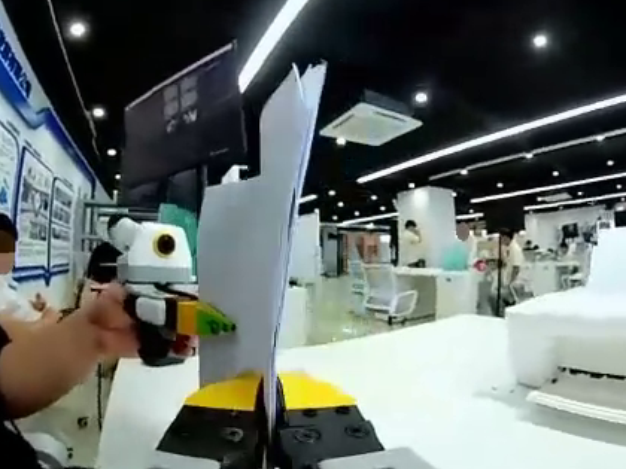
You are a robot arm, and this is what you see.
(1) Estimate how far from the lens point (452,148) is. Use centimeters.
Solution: 431.2 centimeters
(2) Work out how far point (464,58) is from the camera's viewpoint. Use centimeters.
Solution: 253.3 centimeters
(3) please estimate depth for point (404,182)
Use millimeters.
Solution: 5766 millimeters
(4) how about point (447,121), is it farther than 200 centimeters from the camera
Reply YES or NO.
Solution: YES
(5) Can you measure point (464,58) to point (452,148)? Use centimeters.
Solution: 191.8 centimeters
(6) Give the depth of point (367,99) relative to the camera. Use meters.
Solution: 3.005 meters
